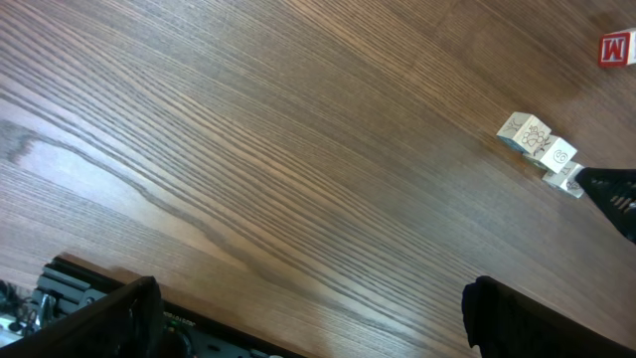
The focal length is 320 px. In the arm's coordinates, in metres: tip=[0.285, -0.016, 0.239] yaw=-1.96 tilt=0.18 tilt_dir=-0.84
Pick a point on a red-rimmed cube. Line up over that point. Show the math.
Red-rimmed cube: at (617, 54)
Spot straight below the gripper: (299, 140)
Error right in the image: about 0.314 m
Error up in the image: about 0.089 m
Image right, in the arm's axes = (cos(yaw), sin(yaw)) = (cos(-1.96), sin(-1.96)) = (-0.379, -0.925)
Image up, in the arm's axes = (-sin(yaw), cos(yaw)) = (0.925, -0.379)
Move = error right * image right + error up * image up = 0.314 * (-0.379, -0.925) + 0.089 * (0.925, -0.379) = (-0.037, -0.324) m
Goal = tip + move = (0.285, -0.016) + (-0.037, -0.324) = (0.248, -0.340) m
Distance to move = sqrt((-0.037)^2 + (-0.324)^2) = 0.326 m
Lined up before moving (within 0.02 m)? 0.326 >= 0.02, so no
